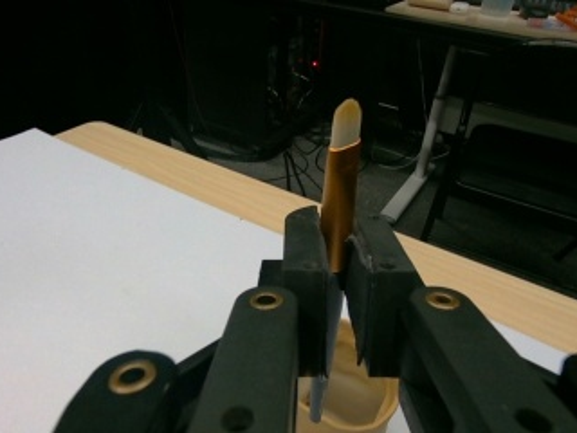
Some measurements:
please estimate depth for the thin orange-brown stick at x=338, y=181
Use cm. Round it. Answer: 9
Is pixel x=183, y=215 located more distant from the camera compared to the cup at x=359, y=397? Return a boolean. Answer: True
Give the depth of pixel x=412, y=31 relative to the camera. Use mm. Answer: 890
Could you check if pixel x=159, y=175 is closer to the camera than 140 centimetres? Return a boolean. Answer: True
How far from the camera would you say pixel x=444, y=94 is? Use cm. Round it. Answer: 143
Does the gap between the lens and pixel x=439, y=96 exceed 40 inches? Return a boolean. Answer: True
